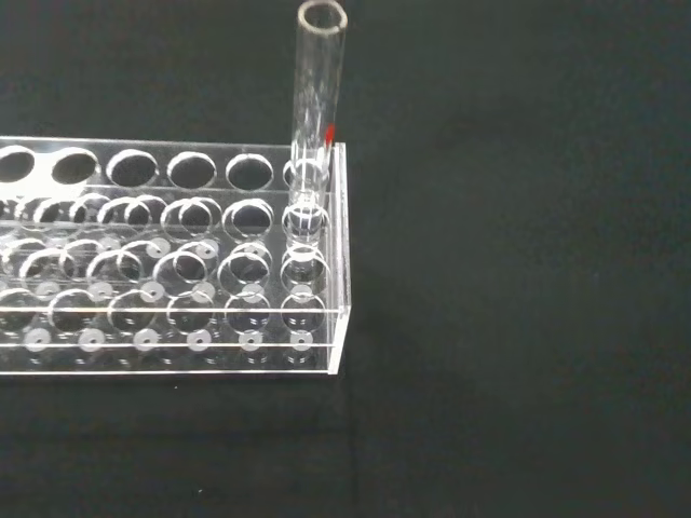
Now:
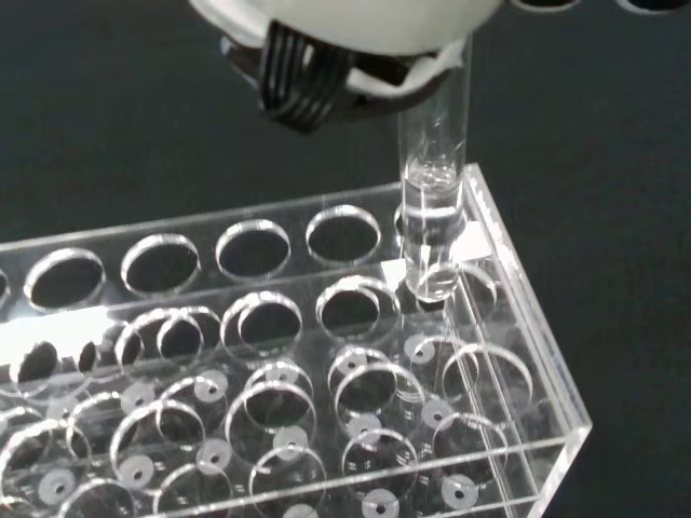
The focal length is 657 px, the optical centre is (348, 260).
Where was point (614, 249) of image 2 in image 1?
[455, 209]
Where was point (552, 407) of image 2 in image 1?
[338, 292]
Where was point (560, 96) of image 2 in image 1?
[461, 84]
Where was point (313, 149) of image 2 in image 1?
[265, 90]
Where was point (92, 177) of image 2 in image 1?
[95, 80]
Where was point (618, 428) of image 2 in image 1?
[413, 323]
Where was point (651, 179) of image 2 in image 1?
[500, 163]
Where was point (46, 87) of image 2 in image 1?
out of view
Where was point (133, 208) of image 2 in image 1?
[122, 111]
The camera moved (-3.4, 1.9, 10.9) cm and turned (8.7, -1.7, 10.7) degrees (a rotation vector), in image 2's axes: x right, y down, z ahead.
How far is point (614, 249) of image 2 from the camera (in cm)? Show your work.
In image 1: (455, 209)
Lens distortion: small
With the camera's turn undone = (455, 209) rotated by (-8.7, 1.7, -10.7) degrees = (473, 287)
Shift in x = 473 - 614 = -141 px
Pixels from centre = 473 - 348 = 125 px
Depth = (focal length * move right - pixels from centre * move ahead) / shift = (657 * (-3.4) - 125 * 10.9) / (-141) = (-2233.8 - 1362.5) / (-141) = -3596.3 / (-141) = 25.5 cm
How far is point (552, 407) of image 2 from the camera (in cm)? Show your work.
In image 1: (338, 292)
Lens distortion: small
With the camera's turn undone = (338, 292) rotated by (-8.7, 1.7, -10.7) degrees = (373, 392)
Shift in x = 373 - 552 = -179 px
Pixels from centre = 373 - 348 = 25 px
Depth = (focal length * move right - pixels from centre * move ahead) / shift = (657 * (-3.4) - 25 * 10.9) / (-179) = (-2233.8 - 272.5) / (-179) = -2506.3 / (-179) = 14.0 cm
